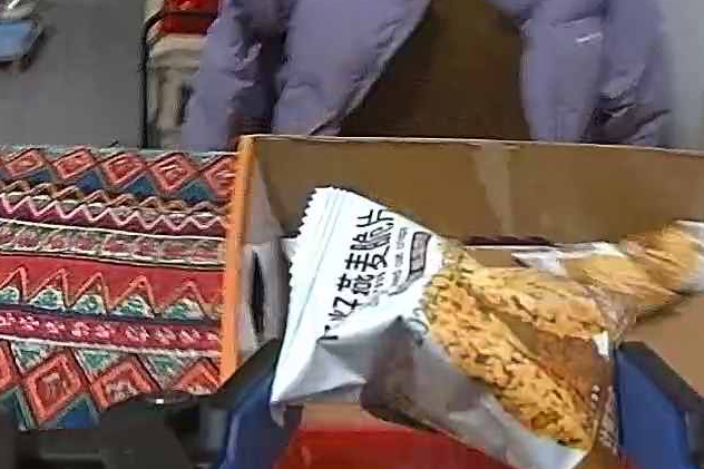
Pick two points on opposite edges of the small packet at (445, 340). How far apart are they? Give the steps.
True size ~ 5.7 cm
Edge pixels: (292, 294), (614, 391)
Size in pixels = sqrt((614 - 292)**2 + (391 - 294)**2) = 336 px
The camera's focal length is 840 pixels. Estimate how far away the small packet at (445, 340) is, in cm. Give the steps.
Depth = focal length * true size / size in pixels = 840 * 5.7 / 336 = 14.2 cm
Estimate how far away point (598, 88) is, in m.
1.181
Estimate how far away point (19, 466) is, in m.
0.081
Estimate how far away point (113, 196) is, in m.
0.494
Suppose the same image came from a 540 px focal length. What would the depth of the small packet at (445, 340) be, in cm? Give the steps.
Depth = focal length * true size / size in pixels = 540 * 5.7 / 336 = 9.2 cm
